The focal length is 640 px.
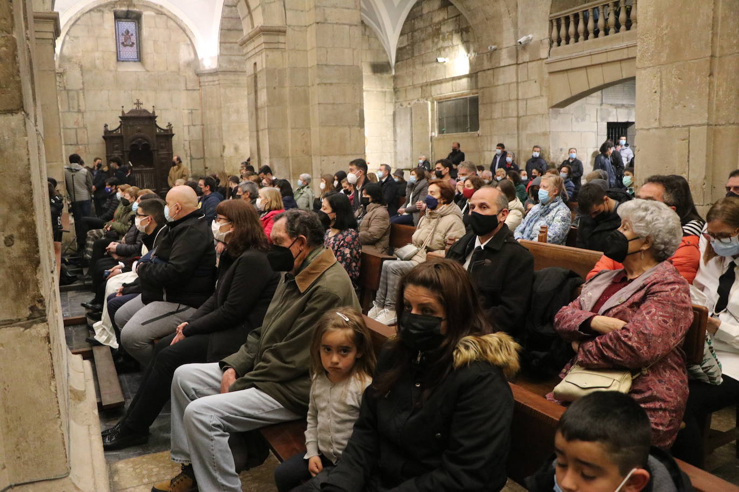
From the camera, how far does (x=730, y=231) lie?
3.12 meters

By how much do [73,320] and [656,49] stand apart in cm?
605

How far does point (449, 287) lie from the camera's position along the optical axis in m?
2.16

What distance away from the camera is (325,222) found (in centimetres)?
547

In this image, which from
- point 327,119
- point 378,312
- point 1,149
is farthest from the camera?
point 327,119

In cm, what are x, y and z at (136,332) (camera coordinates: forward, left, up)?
(440, 160, -59)

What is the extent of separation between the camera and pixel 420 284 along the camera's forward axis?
7.19 ft

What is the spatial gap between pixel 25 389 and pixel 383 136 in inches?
835

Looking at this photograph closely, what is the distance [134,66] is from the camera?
20.5 metres

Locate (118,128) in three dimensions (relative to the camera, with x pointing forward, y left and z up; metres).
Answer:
(19.80, 7.76, 3.65)

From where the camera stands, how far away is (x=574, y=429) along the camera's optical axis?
5.21ft

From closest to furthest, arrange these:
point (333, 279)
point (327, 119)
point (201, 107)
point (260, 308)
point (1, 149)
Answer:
point (1, 149) → point (333, 279) → point (260, 308) → point (327, 119) → point (201, 107)

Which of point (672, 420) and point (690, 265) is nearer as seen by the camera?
point (672, 420)

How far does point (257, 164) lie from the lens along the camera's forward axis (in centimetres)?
1214

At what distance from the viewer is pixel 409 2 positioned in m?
20.9

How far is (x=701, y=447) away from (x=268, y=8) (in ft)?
32.7

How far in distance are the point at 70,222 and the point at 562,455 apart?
459 inches

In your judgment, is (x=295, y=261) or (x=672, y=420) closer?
(x=672, y=420)

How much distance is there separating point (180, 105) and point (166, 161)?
203cm

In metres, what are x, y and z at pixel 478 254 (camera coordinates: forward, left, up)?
(3.64, -0.62, -0.05)

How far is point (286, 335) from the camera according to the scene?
3158mm

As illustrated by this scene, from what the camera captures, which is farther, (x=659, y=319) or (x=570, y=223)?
(x=570, y=223)

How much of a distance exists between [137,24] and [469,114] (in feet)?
36.0
